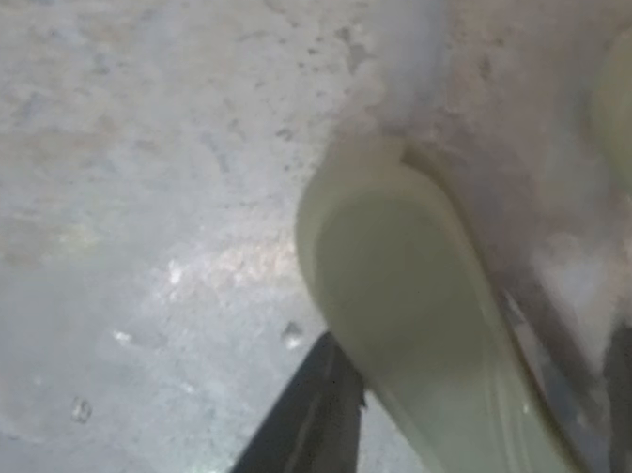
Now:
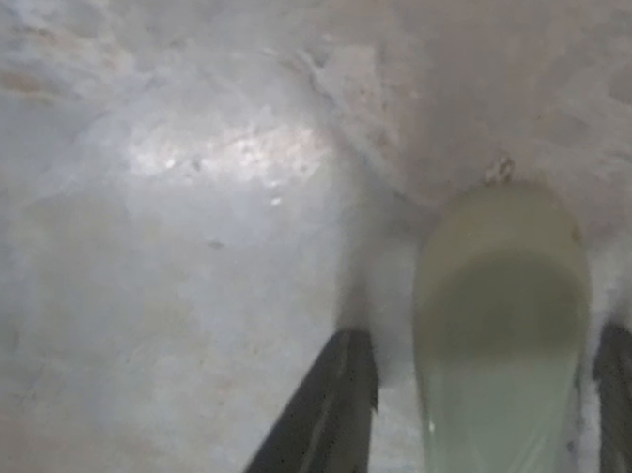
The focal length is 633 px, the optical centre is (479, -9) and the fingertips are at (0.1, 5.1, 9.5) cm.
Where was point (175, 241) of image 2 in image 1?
out of view
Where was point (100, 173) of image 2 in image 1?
out of view
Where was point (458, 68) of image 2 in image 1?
[12, 340]
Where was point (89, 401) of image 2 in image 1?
out of view
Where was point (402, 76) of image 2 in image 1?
out of view
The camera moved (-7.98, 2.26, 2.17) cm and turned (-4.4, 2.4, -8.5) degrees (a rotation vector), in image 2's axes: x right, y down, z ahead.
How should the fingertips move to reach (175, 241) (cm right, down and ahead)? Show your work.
Match in image 1: out of view, so can't triangulate
Estimated depth ≈ 8.7 cm
Right of the camera ≈ -4.2 cm
Down from the camera ≈ 3.2 cm
From the fingertips = (right, down, depth) - fingertips = (-4.2, 3.2, 8.7) - (0.1, 5.1, 9.5) = (-4.3, -1.9, -0.8) cm
Would the fingertips close on that exact spot? no
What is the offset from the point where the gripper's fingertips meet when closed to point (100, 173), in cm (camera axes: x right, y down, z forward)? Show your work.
Match in image 1: out of view, so can't triangulate
Estimated depth ≈ 8.3 cm
Right of the camera ≈ -5.0 cm
Down from the camera ≈ 2.2 cm
From the fingertips = (right, down, depth) - fingertips = (-5.0, 2.2, 8.3) - (0.1, 5.1, 9.5) = (-5.1, -2.9, -1.2) cm
Would the fingertips close on that exact spot? no
